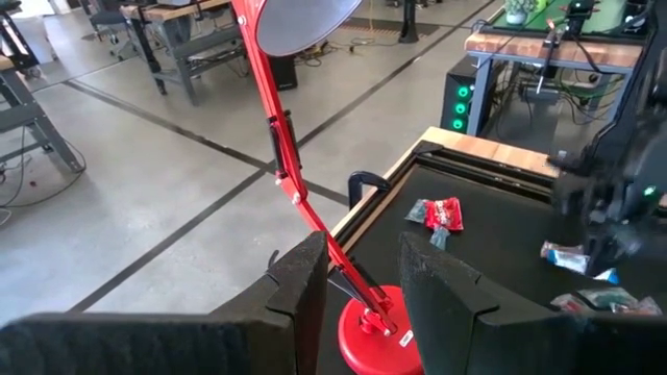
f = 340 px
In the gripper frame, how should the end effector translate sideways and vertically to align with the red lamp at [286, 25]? 0.053m to the left and 0.089m up
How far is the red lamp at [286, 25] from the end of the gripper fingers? ~0.241m
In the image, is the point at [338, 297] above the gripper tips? no
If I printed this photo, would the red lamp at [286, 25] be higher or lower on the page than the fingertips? higher
